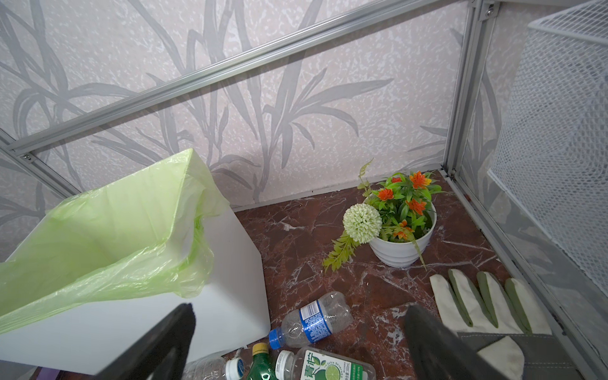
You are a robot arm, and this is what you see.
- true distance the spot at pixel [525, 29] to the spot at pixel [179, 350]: 57.1 cm
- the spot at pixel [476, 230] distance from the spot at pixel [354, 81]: 40.4 cm
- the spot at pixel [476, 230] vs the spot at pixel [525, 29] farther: The spot at pixel [476, 230]
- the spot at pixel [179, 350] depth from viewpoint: 8.3 cm
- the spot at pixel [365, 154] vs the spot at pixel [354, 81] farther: The spot at pixel [365, 154]
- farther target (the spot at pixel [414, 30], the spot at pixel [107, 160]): The spot at pixel [107, 160]
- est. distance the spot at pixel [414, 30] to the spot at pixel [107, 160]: 88.8 cm
